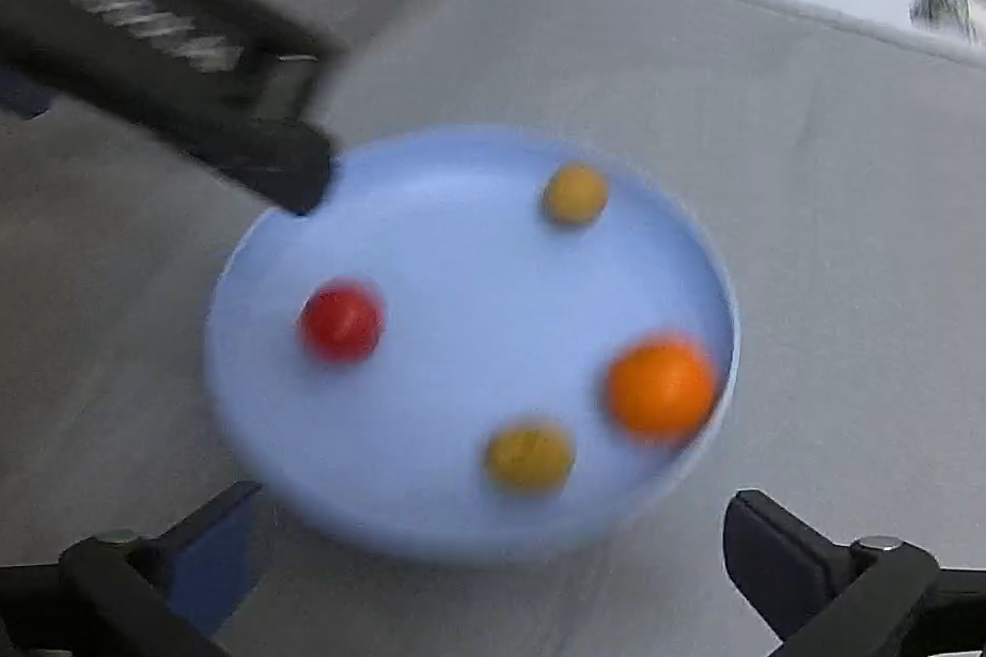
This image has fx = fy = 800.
Prompt: What's the camera's distance to the light blue plate? [cm] Tell me briefly.
Response: Roughly 30.8 cm.

Prompt: Please determine how far apart the yellow-brown round fruit located at x=575, y=197 and the light blue plate located at x=510, y=312 are. [cm] Tell me briefly.
Response: approx 5.7 cm

Prompt: Before the grasp: does the light blue plate fit within a 39 cm grip aperture?
Response: yes

Prompt: For this image, determine the depth of the yellow-brown round fruit located at x=575, y=197. [cm] Tell me briefly.
Response: Somewhere near 32.6 cm.

